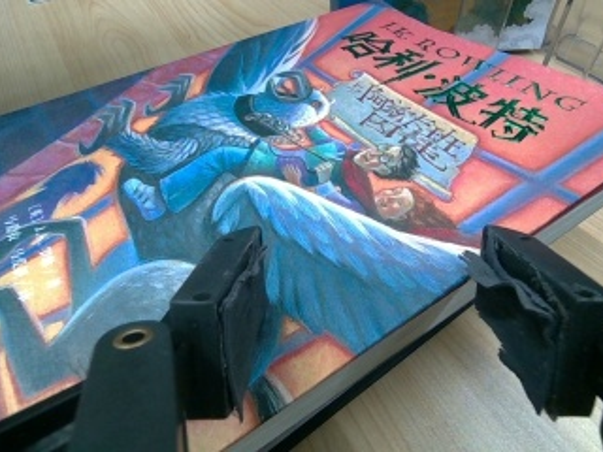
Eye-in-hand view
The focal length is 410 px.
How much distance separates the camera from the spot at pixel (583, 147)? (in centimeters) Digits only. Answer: 12.9
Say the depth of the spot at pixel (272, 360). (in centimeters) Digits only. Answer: 9.5
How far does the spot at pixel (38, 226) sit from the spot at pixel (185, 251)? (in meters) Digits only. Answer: 0.049
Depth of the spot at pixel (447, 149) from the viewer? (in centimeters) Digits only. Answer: 14.0
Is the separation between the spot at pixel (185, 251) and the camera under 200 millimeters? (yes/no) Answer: yes
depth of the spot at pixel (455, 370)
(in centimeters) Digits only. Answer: 16.3
